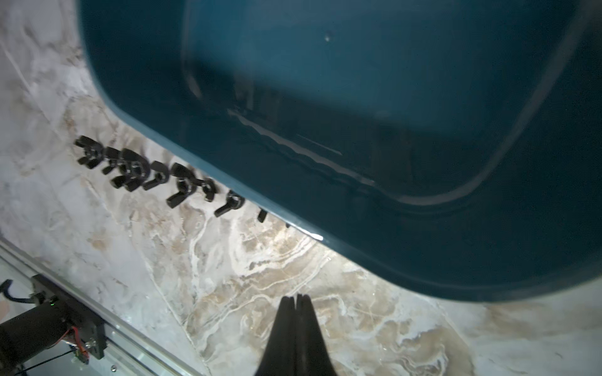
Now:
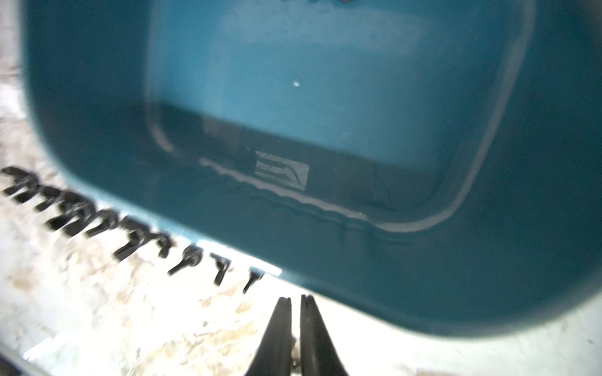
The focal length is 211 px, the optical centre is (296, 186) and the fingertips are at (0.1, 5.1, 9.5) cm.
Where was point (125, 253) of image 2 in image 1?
[176, 200]
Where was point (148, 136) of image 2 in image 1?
[181, 84]
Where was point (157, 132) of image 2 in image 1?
[190, 81]
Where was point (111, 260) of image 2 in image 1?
[165, 213]
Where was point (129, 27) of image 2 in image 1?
out of view
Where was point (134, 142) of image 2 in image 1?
[169, 87]
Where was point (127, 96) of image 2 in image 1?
[165, 49]
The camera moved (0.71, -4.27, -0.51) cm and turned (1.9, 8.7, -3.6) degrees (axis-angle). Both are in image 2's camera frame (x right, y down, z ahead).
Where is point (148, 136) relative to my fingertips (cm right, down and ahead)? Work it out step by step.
In image 1: (181, 84)
Lens distortion: small
Without the rotation = (181, 84) rotated by (-1.9, -8.7, 3.6) degrees = (145, 74)
Shift in y = 74 − 136 = -62 px
Pixels from centre = 74 − 186 = -112 px
Depth = (focal length × move down − pixels from centre × move ahead) ÷ shift = (211 × (-4.27) − (-112) × (-0.51)) ÷ (-62) = (-900.97 − 57.12) ÷ (-62) = -958.09 ÷ (-62) = 15.5 cm
Right of the camera ≈ -10.9 cm
Down from the camera ≈ -3.5 cm
From the fingertips = (right, down, depth) − fingertips = (-10.9, -3.5, 15.5) − (0.1, 5.1, 9.5) = (-11.0, -8.6, 6.0) cm
Would closing now pinch that exact spot? no
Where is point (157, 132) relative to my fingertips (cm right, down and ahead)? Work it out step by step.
In image 1: (190, 81)
Lens distortion: small
Without the rotation = (190, 81) rotated by (-1.9, -8.7, 3.6) degrees = (156, 73)
Shift in y = 73 − 132 = -59 px
Pixels from centre = 73 − 186 = -113 px
Depth = (focal length × move down − pixels from centre × move ahead) ÷ shift = (211 × (-4.27) − (-113) × (-0.51)) ÷ (-59) = (-900.97 − 57.63) ÷ (-59) = -958.6 ÷ (-59) = 16.2 cm
Right of the camera ≈ -10.6 cm
Down from the camera ≈ -3.9 cm
From the fingertips = (right, down, depth) − fingertips = (-10.6, -3.9, 16.2) − (0.1, 5.1, 9.5) = (-10.7, -9.0, 6.7) cm
Would closing now pinch that exact spot? no
